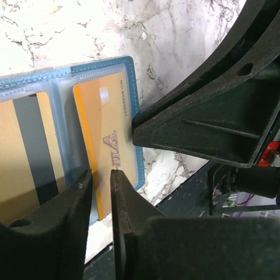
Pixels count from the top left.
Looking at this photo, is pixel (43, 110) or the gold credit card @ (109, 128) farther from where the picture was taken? the gold credit card @ (109, 128)
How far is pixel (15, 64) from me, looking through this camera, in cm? about 11.4 centimeters
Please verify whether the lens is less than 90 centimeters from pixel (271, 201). yep
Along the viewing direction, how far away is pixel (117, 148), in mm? about 172 millimeters
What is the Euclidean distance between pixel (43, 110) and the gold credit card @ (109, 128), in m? about 0.052 meters
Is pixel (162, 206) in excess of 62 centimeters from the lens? nope
